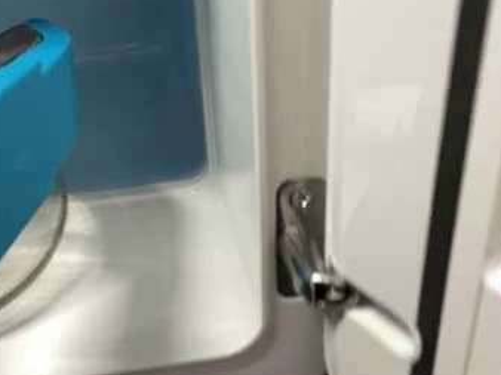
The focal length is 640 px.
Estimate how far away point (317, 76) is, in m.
0.13
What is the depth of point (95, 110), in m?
0.23
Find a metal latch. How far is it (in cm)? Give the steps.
Position in the image: (300, 243)
Edges: (291, 182), (328, 308)
Size in pixels = √((328 - 291)² + (308 - 182)²) = 131 px
True size ≈ 2.8 cm
Distance from the camera = focal length × true size / size in pixels = 640 × 2.8 / 131 = 13.7 cm
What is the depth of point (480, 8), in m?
0.09
